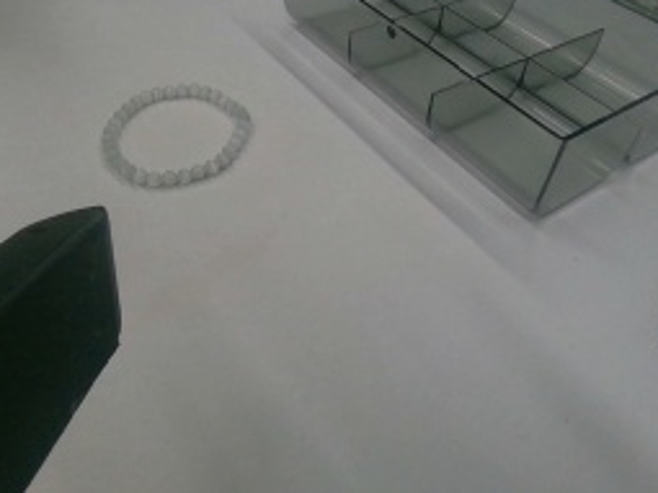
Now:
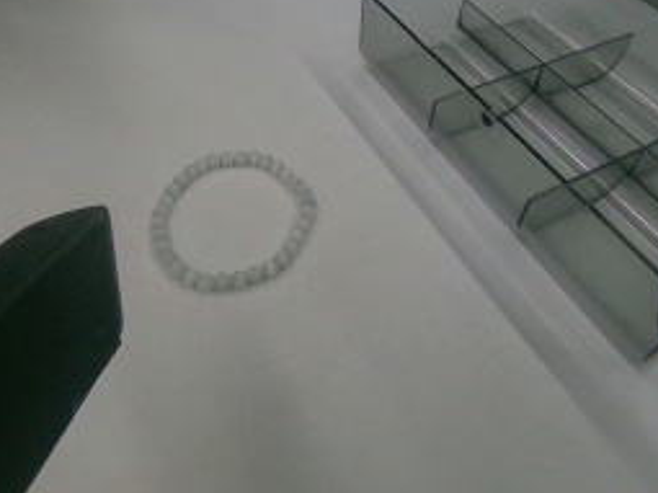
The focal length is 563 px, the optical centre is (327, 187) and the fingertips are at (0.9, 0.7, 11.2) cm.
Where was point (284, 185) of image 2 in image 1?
[222, 109]
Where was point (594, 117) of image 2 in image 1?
[495, 49]
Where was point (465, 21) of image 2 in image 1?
out of view
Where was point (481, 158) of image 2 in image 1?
[395, 82]
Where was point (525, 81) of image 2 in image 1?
[427, 22]
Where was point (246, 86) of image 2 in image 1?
[184, 40]
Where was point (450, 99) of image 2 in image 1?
[362, 31]
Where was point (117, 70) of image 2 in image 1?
[64, 32]
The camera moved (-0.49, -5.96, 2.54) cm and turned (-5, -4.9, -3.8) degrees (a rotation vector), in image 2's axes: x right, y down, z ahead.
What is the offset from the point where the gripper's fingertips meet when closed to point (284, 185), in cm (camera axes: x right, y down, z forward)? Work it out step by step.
Match in image 1: (222, 109)
Lens distortion: small
Corrected for the turn = (222, 109) rotated by (5, 4.9, 3.8) degrees = (277, 54)
Parallax in y = 54 - 185 = -131 px
Pixels from centre = 54 - 187 = -133 px
Depth = (focal length * move down - pixels from centre * move ahead) / parallax = (563 * (-5.96) - (-133) * 2.54) / (-131) = (-3355.48 - (-337.82)) / (-131) = -3017.66 / (-131) = 23.0 cm
Right of the camera = (x - centre x) * depth / focal length = (284 - 327) * 23.0 / 563 = -1.8 cm
Down from the camera = (y - centre y) * depth / focal length = (185 - 187) * 23.0 / 563 = -0.1 cm
From the fingertips = (right, down, depth) - fingertips = (-1.8, -0.1, 23.0) - (0.9, 0.7, 11.2) = (-2.7, -0.8, 11.8) cm
Between the fingers? no
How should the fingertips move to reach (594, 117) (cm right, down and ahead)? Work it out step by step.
Match in image 1: (495, 49)
Lens distortion: small
Corrected for the turn = (495, 49) rotated by (5, 4.9, 3.8) degrees = (565, 4)
Parallax in y = 4 - 117 = -113 px
Pixels from centre = 4 - 187 = -183 px
Depth = (focal length * move down - pixels from centre * move ahead) / parallax = (563 * (-5.96) - (-183) * 2.54) / (-113) = (-3355.48 - (-464.82)) / (-113) = -2890.66 / (-113) = 25.6 cm
Right of the camera = (x - centre x) * depth / focal length = (594 - 327) * 25.6 / 563 = 12.1 cm
Down from the camera = (y - centre y) * depth / focal length = (117 - 187) * 25.6 / 563 = -3.2 cm
From the fingertips = (right, down, depth) - fingertips = (12.1, -3.2, 25.6) - (0.9, 0.7, 11.2) = (11.2, -3.9, 14.4) cm
Between the fingers? no
